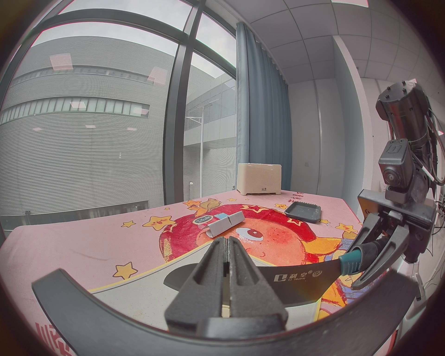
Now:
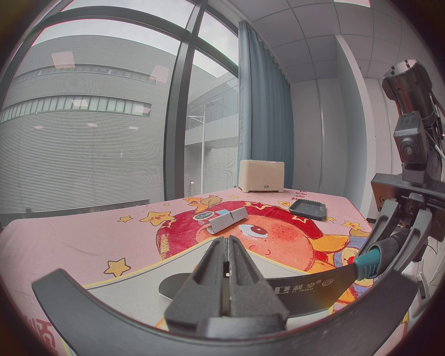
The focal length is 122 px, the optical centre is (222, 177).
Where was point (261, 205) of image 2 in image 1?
[258, 208]
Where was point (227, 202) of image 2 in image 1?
[225, 206]
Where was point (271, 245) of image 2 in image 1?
[265, 248]
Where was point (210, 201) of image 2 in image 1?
[209, 205]
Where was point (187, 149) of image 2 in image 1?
[185, 150]
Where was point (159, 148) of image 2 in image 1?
[158, 149]
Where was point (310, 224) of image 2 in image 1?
[304, 227]
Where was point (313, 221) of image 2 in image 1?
[308, 224]
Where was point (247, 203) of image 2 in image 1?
[245, 206]
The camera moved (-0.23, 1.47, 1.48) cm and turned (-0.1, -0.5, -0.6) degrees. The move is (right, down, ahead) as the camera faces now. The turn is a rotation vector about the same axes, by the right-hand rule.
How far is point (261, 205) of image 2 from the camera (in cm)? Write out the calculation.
Match in image 1: (258, 208)
Lens distortion: small
Without the rotation = (258, 208) rotated by (0.1, 0.5, 0.6) degrees = (259, 208)
Shift in y = 208 − 205 = 3 px, too small to triangulate
Depth ≈ 39.5 cm
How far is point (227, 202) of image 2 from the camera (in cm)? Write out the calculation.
Match in image 1: (225, 206)
Lens distortion: small
Without the rotation = (225, 206) rotated by (0.1, 0.5, 0.6) degrees = (226, 206)
Shift in y = 206 − 202 = 4 px, too small to triangulate
Depth ≈ 41.1 cm
